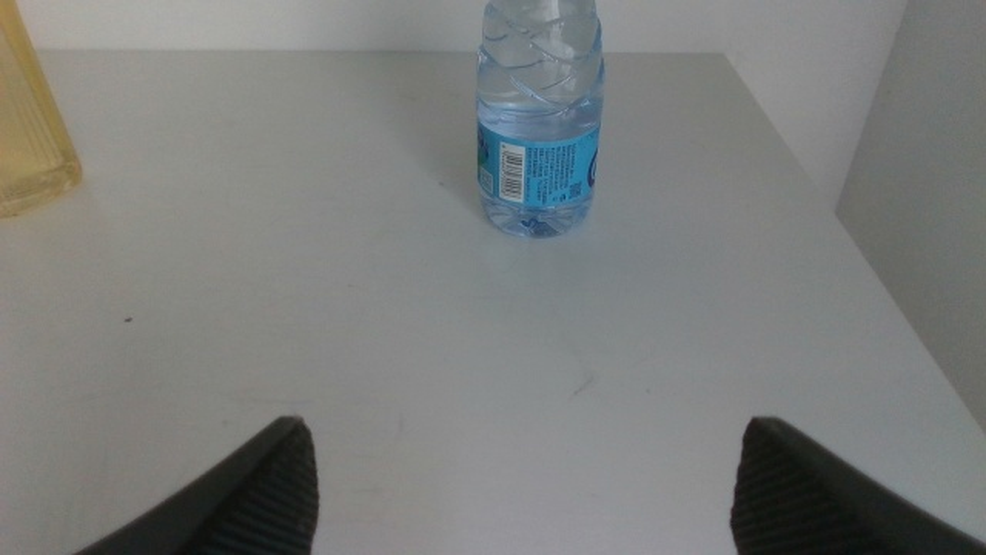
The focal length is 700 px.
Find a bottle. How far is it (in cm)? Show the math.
Pixel: (539, 74)
Endpoints: (478, 118), (600, 118)
Size in the image = 600 - 478 = 122 px
Real size ≈ 6.0 cm
Depth = focal length × real size / size in the image = 700 × 6.0 / 122 = 34.4 cm
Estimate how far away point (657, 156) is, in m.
0.445
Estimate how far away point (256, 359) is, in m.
0.302
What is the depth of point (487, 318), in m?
0.322
